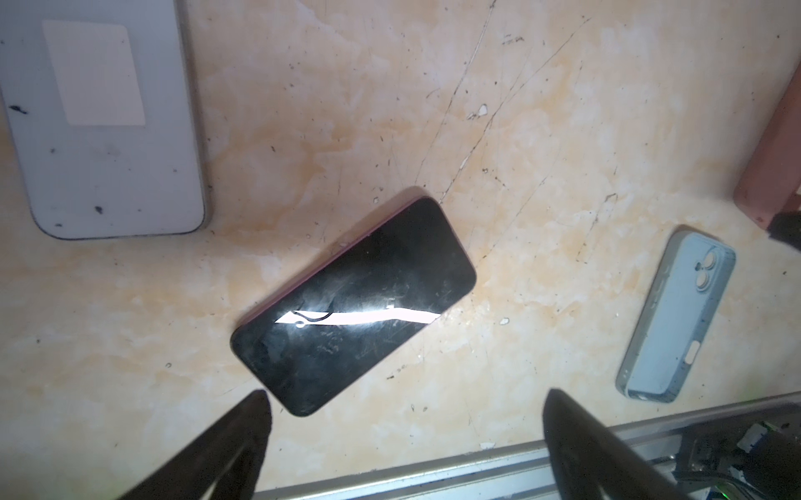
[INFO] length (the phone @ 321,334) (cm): 14.4
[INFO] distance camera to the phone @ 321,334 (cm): 17.2
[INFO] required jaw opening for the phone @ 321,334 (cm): 7.0
